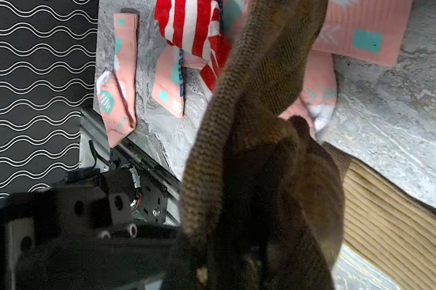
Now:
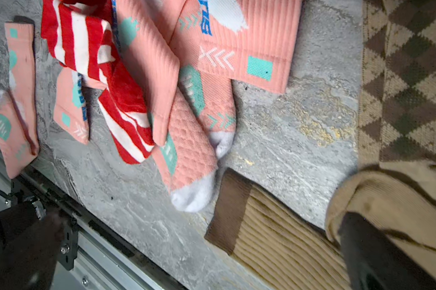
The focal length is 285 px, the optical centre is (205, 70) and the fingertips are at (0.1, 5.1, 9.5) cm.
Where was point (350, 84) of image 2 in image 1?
out of view
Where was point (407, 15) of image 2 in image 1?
out of view
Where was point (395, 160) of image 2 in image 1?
out of view
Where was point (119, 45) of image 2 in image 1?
[223, 24]
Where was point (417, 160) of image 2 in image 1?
out of view
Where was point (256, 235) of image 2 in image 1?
[355, 209]
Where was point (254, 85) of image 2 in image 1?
[359, 59]
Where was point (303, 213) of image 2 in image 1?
[409, 189]
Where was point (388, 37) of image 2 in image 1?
out of view
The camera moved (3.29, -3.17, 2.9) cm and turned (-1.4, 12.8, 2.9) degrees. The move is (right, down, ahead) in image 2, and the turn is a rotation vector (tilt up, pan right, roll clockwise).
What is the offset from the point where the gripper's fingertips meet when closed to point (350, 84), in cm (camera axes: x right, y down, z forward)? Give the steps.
Match in image 1: out of view, so can't triangulate
Depth by eye ≈ 20.2 cm
Right of the camera = (x - centre x) × depth / focal length = (350 - 205) × 20.2 / 285 = 10.3 cm
Down from the camera = (y - centre y) × depth / focal length = (84 - 70) × 20.2 / 285 = 1.0 cm
From the fingertips = (right, down, depth) - fingertips = (10.3, 1.0, 20.2) - (0.1, 5.1, 9.5) = (10.2, -4.1, 10.7) cm
Between the fingers? no
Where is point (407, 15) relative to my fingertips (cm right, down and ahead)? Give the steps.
Match in image 1: out of view, so can't triangulate
Depth by eye ≈ 16.7 cm
Right of the camera = (x - centre x) × depth / focal length = (407 - 205) × 16.7 / 285 = 11.8 cm
Down from the camera = (y - centre y) × depth / focal length = (15 - 70) × 16.7 / 285 = -3.2 cm
From the fingertips = (right, down, depth) - fingertips = (11.8, -3.2, 16.7) - (0.1, 5.1, 9.5) = (11.7, -8.3, 7.2) cm
Between the fingers? no
